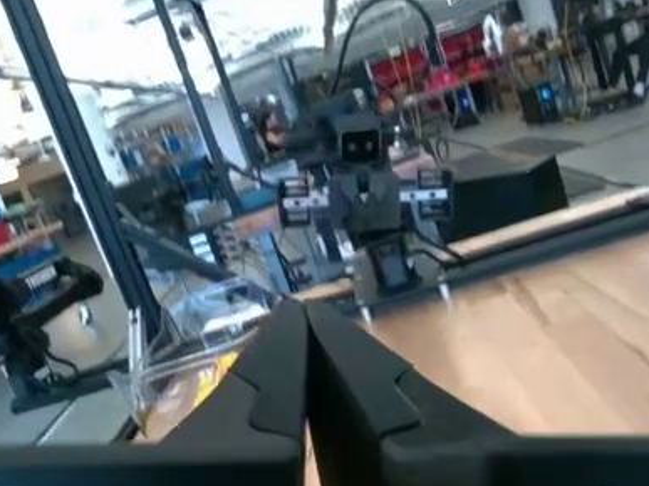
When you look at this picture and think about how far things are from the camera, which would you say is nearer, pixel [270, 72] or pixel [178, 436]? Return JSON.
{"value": "pixel [178, 436]"}
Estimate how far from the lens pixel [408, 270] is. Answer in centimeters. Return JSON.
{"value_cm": 75}
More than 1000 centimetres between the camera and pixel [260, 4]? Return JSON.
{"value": false}
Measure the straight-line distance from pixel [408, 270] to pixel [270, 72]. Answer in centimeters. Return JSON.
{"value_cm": 456}
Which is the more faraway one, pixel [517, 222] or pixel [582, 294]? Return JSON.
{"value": "pixel [517, 222]"}
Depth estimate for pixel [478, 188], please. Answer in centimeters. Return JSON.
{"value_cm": 260}
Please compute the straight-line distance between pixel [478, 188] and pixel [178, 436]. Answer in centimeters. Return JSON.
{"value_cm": 266}
